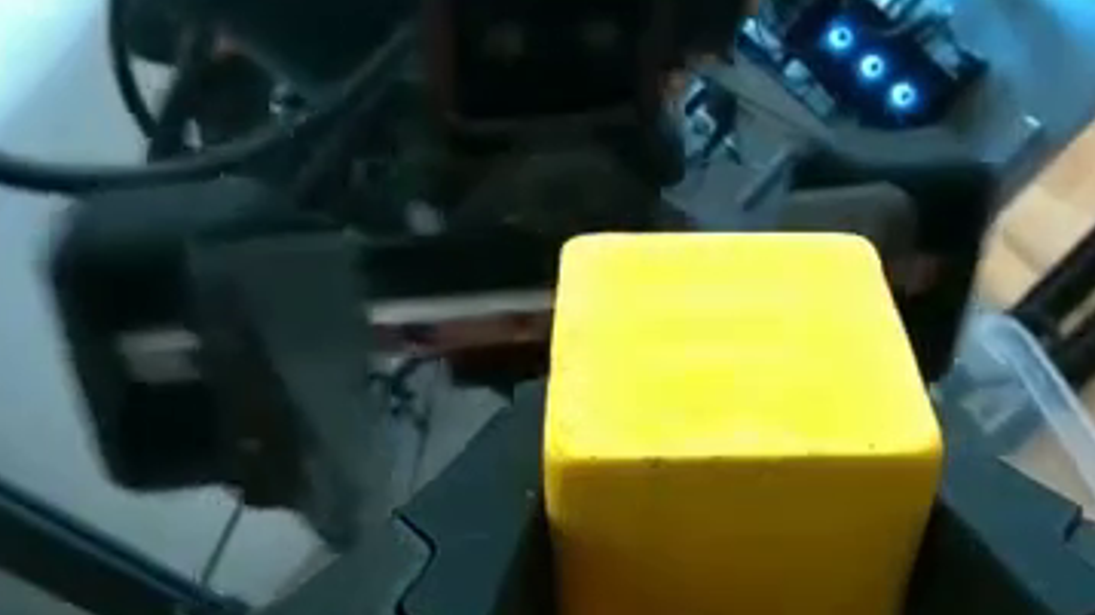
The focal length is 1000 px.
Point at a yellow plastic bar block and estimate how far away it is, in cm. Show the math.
Pixel: (741, 469)
Edges: (552, 527), (922, 527)
Apparent size = 922 - 552 = 370 px
True size: about 2.9 cm
Distance from the camera = focal length * true size / apparent size = 1000 * 2.9 / 370 = 7.8 cm
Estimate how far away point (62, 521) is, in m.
0.565
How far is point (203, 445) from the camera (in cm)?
20.3
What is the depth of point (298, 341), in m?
0.174
